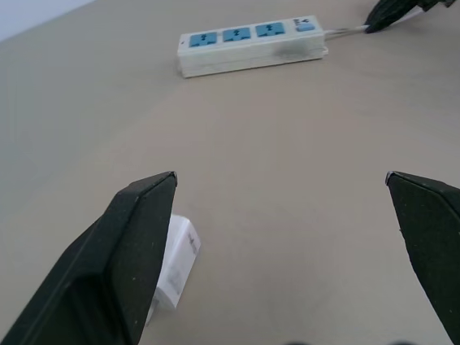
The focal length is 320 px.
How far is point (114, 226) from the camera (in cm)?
6.6
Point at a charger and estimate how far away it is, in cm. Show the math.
Location: (175, 265)
Edges: (167, 309), (188, 219)
Span in the image = √((188 − 167)² + (309 − 219)²) = 92 px
Real span ≈ 5.5 cm
Depth = focal length × real span ÷ span in the image = 320 × 5.5 ÷ 92 = 19.1 cm
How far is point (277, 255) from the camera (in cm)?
20.9
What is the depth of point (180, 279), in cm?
19.2
